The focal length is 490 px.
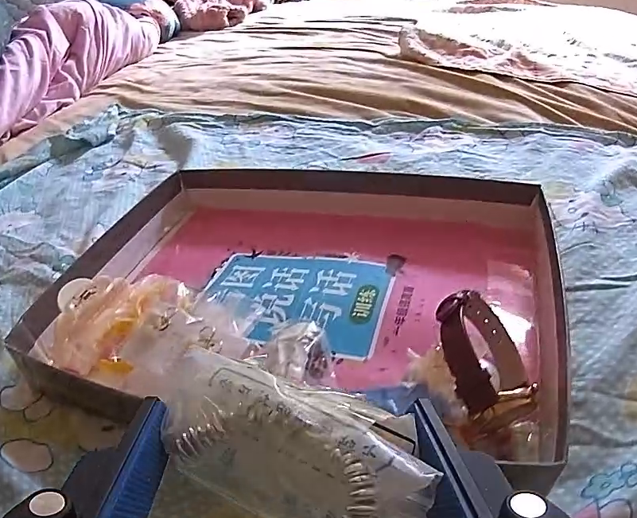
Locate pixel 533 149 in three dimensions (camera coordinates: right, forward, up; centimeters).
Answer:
(21.6, 45.0, 11.2)

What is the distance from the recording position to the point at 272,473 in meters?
0.099

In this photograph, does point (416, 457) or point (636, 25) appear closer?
point (416, 457)

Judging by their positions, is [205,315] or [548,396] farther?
[205,315]

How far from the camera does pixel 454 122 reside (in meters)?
0.521

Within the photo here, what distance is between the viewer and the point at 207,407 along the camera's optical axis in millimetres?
109

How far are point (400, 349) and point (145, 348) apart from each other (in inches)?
5.40

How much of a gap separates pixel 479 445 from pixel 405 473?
0.142 m

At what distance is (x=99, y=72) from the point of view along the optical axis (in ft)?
3.339

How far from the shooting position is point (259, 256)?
35.2 centimetres

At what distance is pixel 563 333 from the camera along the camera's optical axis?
212 millimetres

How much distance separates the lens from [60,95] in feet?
3.004

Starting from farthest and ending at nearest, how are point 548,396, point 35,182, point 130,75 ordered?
1. point 130,75
2. point 35,182
3. point 548,396

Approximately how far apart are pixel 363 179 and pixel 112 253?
0.197 metres

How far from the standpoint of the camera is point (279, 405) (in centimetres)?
10.2

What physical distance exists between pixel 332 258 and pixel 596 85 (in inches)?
21.60

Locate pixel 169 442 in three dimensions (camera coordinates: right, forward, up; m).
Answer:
(-0.036, 0.110, -0.045)
